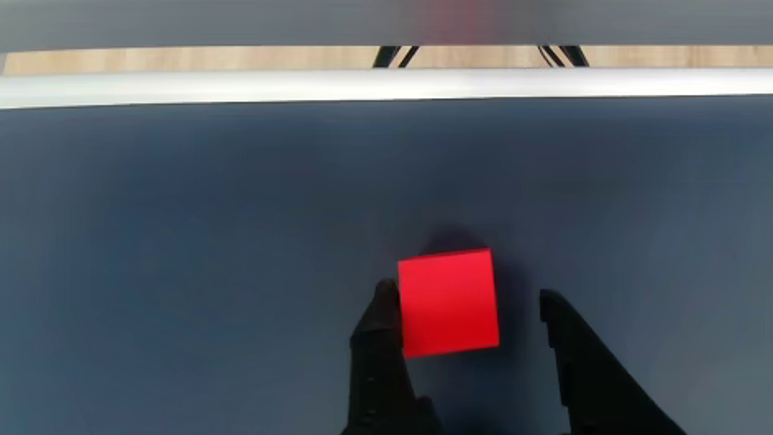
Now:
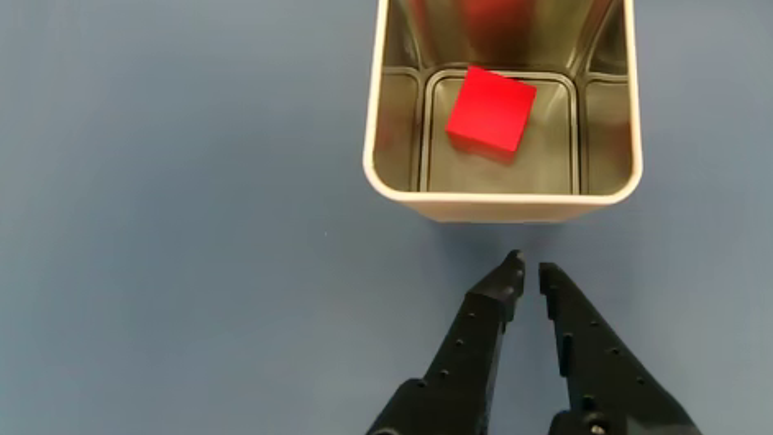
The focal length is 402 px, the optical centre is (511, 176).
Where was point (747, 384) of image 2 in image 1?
out of view
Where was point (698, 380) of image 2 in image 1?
out of view
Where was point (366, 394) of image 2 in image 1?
out of view
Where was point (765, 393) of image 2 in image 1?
out of view
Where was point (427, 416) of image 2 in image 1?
on the gripper
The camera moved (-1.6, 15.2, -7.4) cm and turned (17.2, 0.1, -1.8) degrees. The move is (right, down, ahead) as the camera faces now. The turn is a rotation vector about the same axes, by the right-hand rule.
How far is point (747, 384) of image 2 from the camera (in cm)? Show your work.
In image 1: out of view, so can't triangulate
Depth by eye ≈ 17.8 cm
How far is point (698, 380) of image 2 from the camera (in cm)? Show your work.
In image 1: out of view, so can't triangulate
Depth by eye ≈ 17.9 cm
